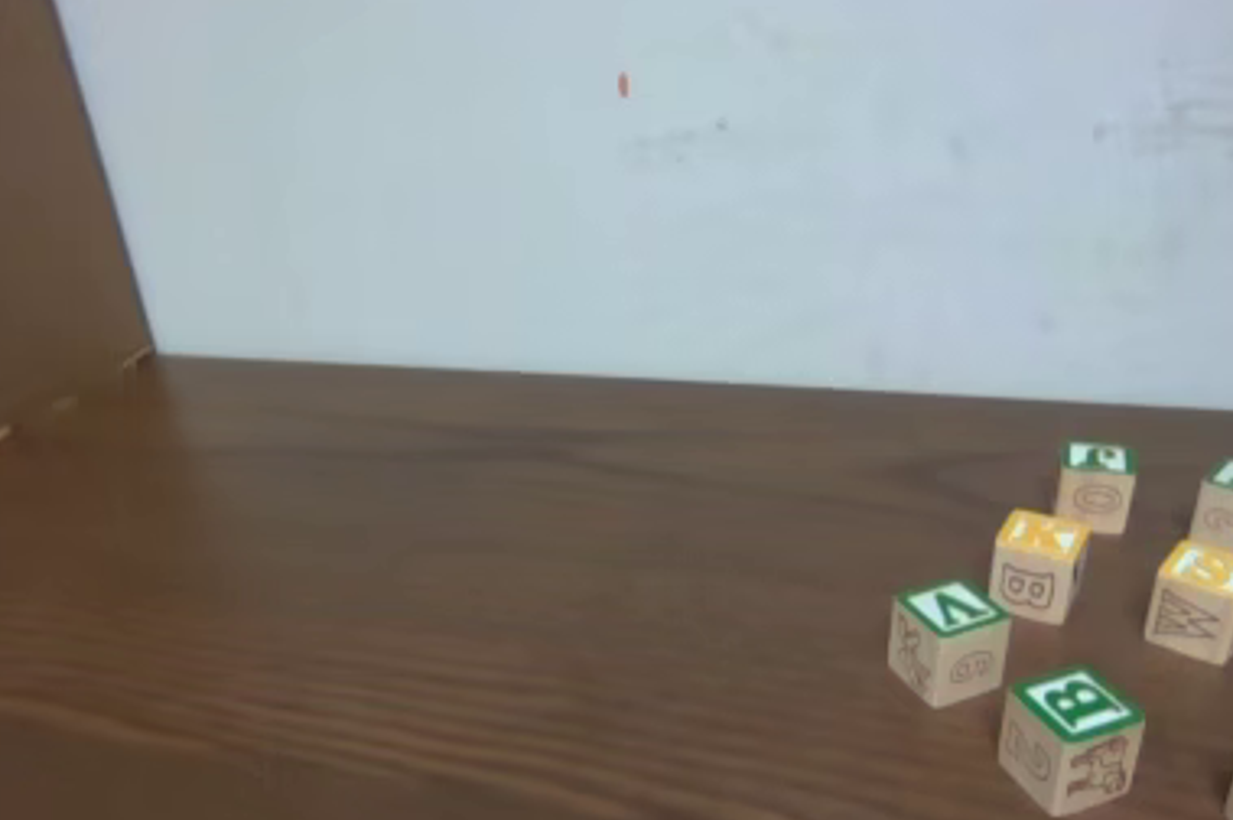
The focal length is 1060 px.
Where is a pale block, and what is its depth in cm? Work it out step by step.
Location: (1068, 717)
Opposite edges: (1000, 762), (1143, 718)
Size in pixels = sqrt((1143 - 1000)^2 + (762 - 718)^2) = 150 px
Actual size ≈ 4.5 cm
Depth = focal length * actual size / size in pixels = 1060 * 4.5 / 150 = 31.8 cm
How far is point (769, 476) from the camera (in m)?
0.528
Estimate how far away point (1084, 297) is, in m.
0.558
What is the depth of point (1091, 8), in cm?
49.3
